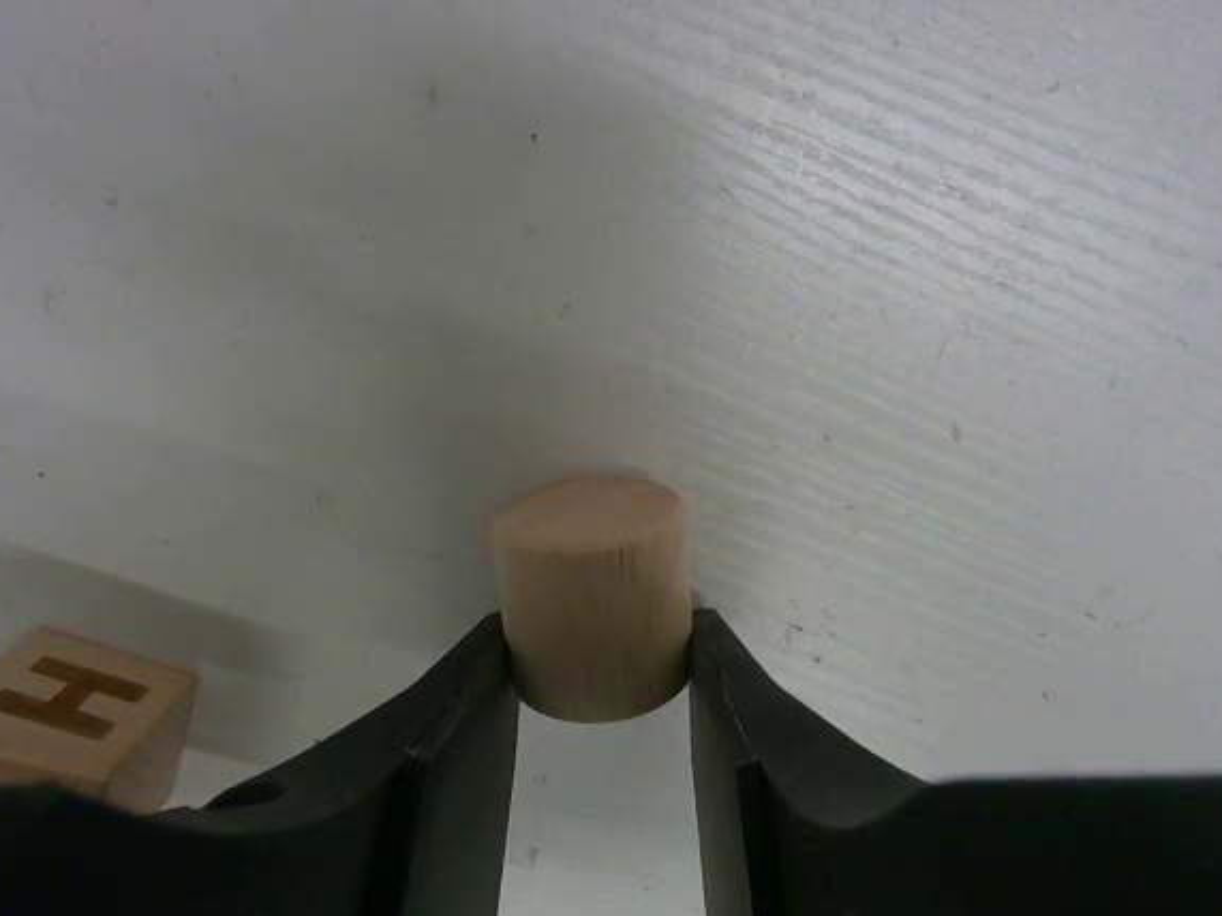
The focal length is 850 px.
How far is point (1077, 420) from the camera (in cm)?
13.8
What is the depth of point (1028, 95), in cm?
12.1
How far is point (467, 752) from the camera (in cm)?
10.2
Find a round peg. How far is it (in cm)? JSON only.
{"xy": [589, 578], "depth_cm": 11.6}
